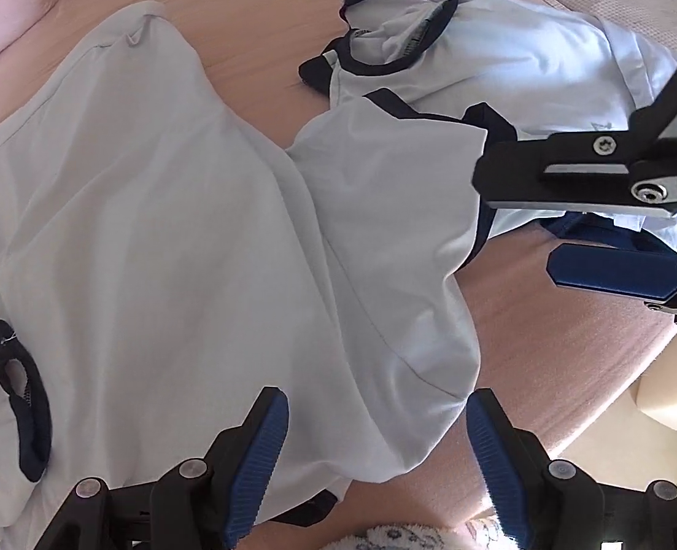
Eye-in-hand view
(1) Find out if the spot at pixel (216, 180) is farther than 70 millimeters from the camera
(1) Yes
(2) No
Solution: 1
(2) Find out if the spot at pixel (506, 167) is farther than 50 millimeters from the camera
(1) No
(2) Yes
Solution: 2
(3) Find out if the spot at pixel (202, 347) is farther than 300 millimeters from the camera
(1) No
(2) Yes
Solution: 1
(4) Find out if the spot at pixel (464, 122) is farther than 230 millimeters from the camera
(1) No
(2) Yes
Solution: 1
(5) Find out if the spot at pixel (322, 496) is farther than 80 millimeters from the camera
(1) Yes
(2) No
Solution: 1
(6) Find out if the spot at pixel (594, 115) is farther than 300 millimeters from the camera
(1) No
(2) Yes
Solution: 1
